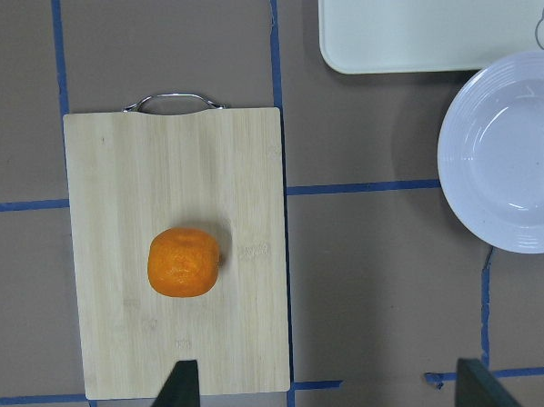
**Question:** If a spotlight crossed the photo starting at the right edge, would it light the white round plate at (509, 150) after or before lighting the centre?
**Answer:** Before.

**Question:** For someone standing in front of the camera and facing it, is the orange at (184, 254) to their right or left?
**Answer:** Right.

